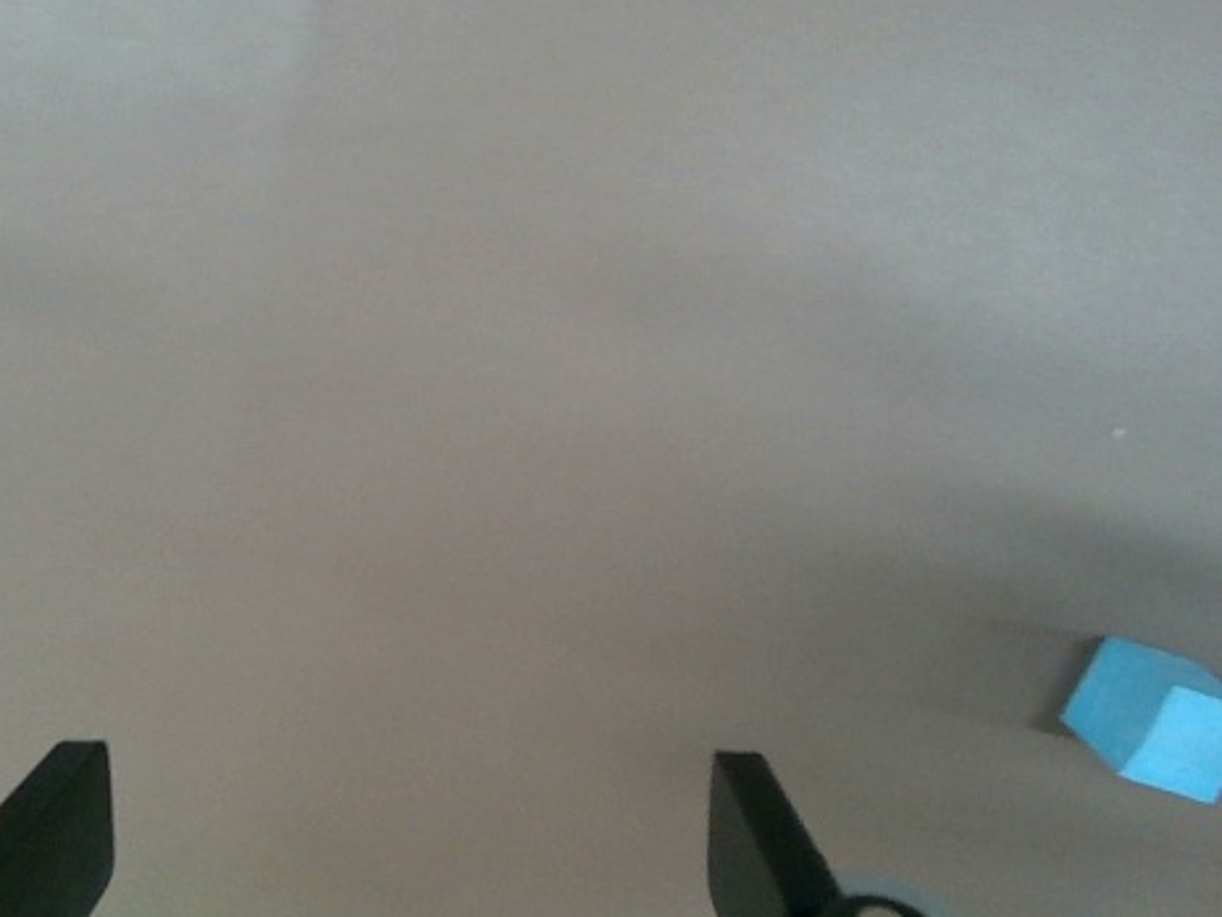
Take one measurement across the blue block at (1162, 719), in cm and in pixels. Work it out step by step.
Physical span ≈ 7.8 cm
Endpoints: (1128, 779), (1194, 663)
Apparent span = √((1194 − 1128)² + (779 − 663)²) = 133 px
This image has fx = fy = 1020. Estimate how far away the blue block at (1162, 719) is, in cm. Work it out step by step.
Depth = focal length × physical span ÷ apparent span = 1020 × 7.8 ÷ 133 = 59.8 cm
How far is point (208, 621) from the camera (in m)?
0.595
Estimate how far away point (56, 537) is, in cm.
58.0
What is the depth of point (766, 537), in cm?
58.4
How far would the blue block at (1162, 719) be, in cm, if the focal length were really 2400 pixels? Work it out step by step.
Depth = focal length × physical span ÷ apparent span = 2400 × 7.8 ÷ 133 = 140.8 cm
